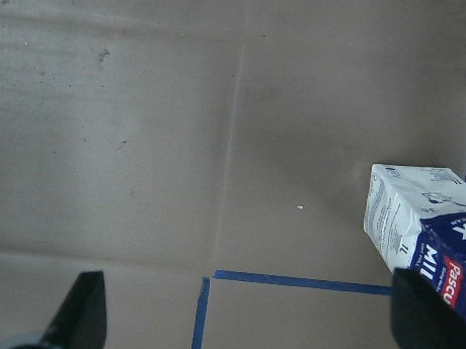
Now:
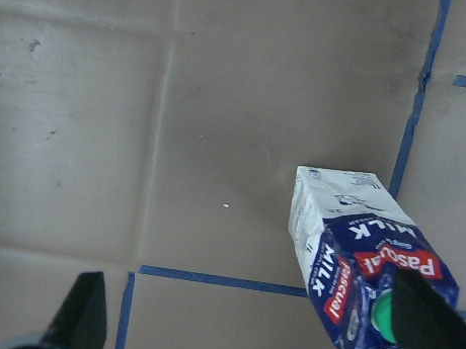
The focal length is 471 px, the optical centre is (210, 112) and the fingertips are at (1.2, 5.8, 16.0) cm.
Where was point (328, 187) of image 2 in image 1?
[411, 185]
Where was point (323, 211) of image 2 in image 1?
[418, 211]
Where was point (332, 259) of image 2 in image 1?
[435, 260]
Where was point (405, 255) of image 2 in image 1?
out of view
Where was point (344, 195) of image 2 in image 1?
[430, 193]
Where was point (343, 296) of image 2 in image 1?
[452, 297]
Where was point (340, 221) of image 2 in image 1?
[441, 220]
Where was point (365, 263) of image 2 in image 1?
out of view
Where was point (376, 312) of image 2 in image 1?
out of view
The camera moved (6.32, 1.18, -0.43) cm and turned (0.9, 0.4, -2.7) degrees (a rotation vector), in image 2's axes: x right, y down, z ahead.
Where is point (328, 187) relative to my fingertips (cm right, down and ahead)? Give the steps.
Match in image 1: (411, 185)
Lens distortion: small
Corrected for the turn = (411, 185) rotated by (-0.9, -0.4, 2.7) degrees = (404, 202)
Parallax in x = 404 - 328 = 76 px
Pixels from centre = 404 - 210 = 194 px
Depth = (focal length × move right - pixels from centre × move ahead) / parallax = (471 × 6.32 - 194 × (-0.43)) / 76 = (2976.72 - (-83.42)) / 76 = 3060.14 / 76 = 40.3 cm
Right of the camera = (x - centre x) × depth / focal length = (328 - 210) × 40.3 / 471 = 10.1 cm
Down from the camera = (y - centre y) × depth / focal length = (187 - 112) × 40.3 / 471 = 6.4 cm
From the fingertips = (right, down, depth) - fingertips = (10.1, 6.4, 40.3) - (1.2, 5.8, 16.0) = (8.9, 0.6, 24.3) cm
Would the fingertips close on that exact spot? no
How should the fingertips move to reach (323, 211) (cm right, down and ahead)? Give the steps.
Match in image 1: (418, 211)
Lens distortion: small
Corrected for the turn = (418, 211) rotated by (-0.9, -0.4, 2.7) degrees = (410, 228)
Parallax in x = 410 - 323 = 87 px
Pixels from centre = 410 - 210 = 200 px
Depth = (focal length × move right - pixels from centre × move ahead) / parallax = (471 × 6.32 - 200 × (-0.43)) / 87 = (2976.72 - (-86)) / 87 = 3062.72 / 87 = 35.2 cm
Right of the camera = (x - centre x) × depth / focal length = (323 - 210) × 35.2 / 471 = 8.4 cm
Down from the camera = (y - centre y) × depth / focal length = (211 - 112) × 35.2 / 471 = 7.4 cm
From the fingertips = (right, down, depth) - fingertips = (8.4, 7.4, 35.2) - (1.2, 5.8, 16.0) = (7.2, 1.6, 19.2) cm
Would the fingertips close on that exact spot? no
